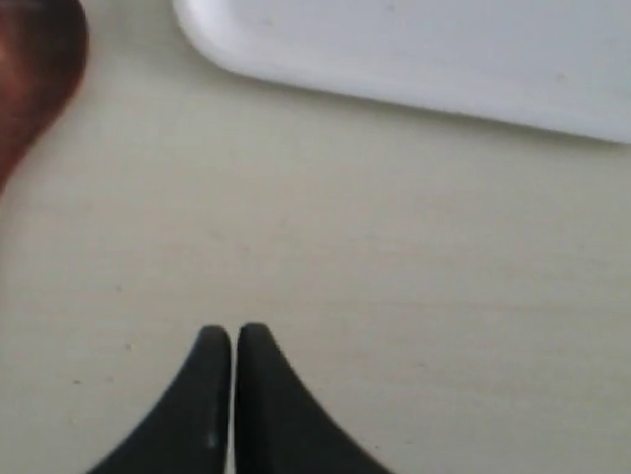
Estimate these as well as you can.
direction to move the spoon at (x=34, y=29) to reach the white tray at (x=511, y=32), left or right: right
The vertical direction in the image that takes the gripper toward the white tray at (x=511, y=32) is up.
